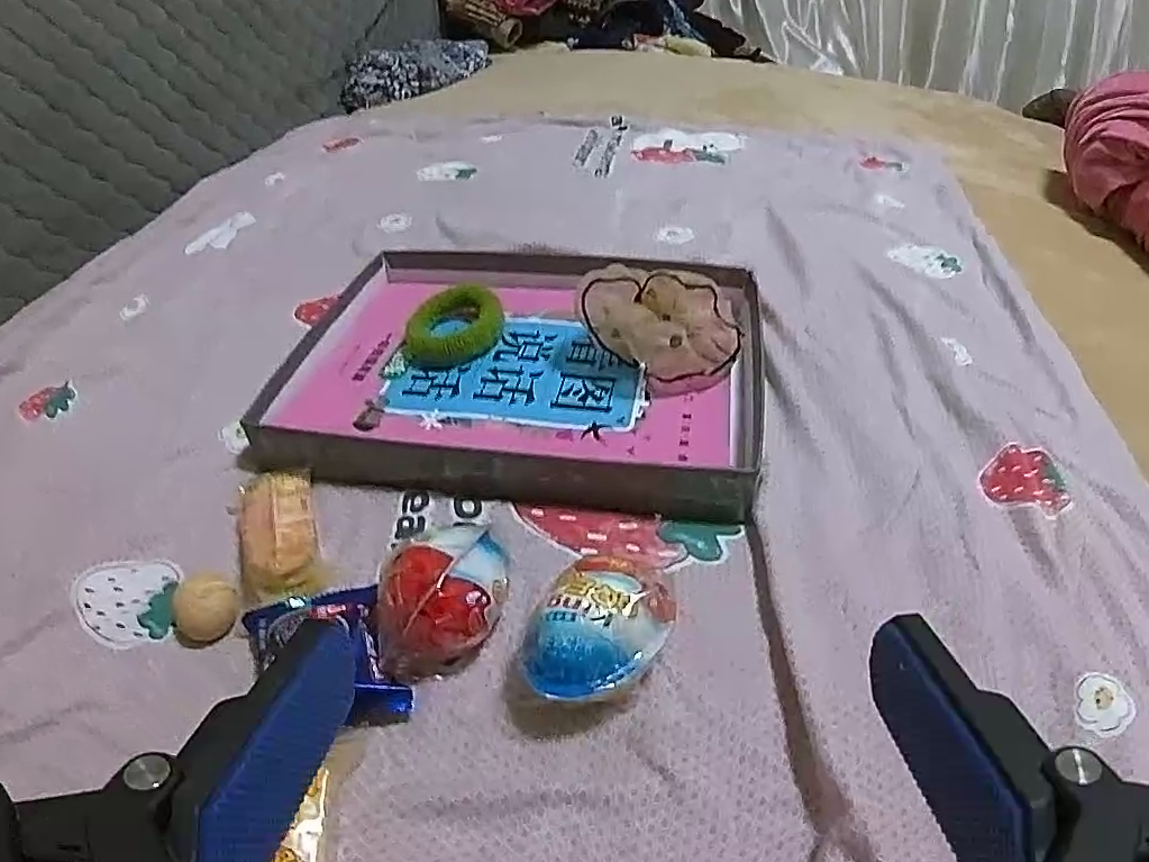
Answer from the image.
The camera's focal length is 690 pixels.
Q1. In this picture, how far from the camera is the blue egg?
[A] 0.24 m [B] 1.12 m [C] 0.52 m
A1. [A]

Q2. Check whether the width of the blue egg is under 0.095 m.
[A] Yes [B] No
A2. [A]

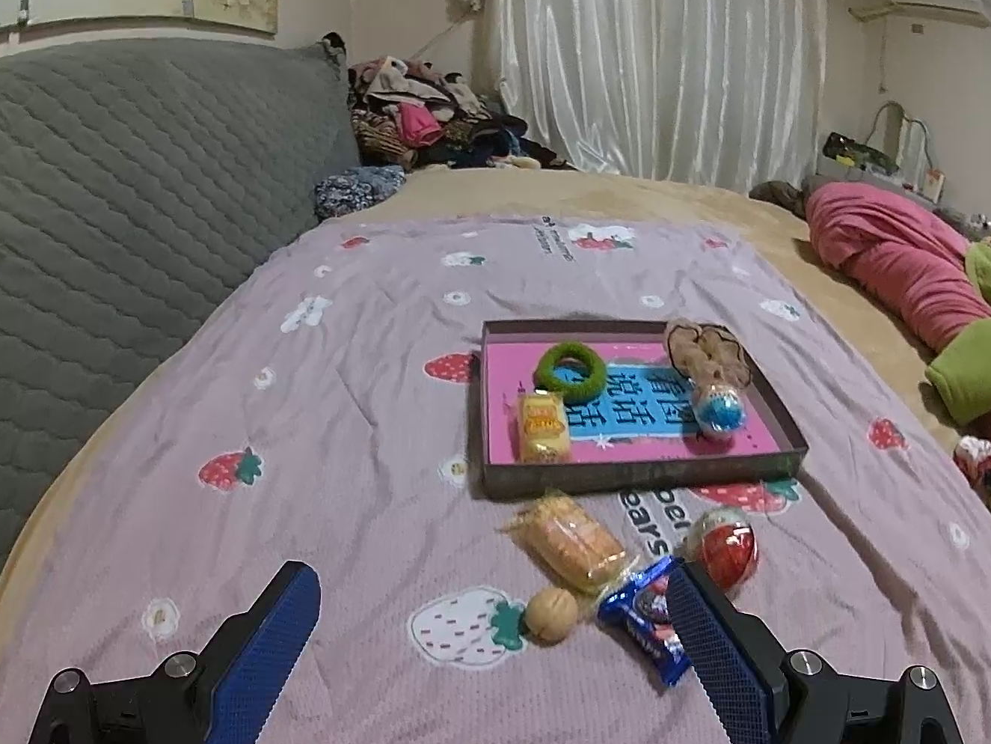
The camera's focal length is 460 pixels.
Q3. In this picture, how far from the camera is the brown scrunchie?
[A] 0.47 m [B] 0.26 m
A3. [A]

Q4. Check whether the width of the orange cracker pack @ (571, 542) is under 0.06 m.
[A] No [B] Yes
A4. [B]

